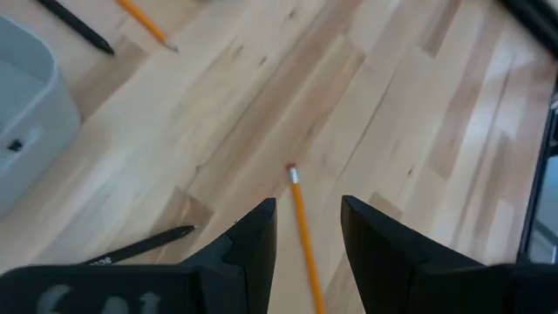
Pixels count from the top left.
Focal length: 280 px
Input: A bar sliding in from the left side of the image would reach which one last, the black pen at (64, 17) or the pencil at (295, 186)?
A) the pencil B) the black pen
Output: A) the pencil
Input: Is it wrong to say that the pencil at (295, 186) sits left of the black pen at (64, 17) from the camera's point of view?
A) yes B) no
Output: A) yes
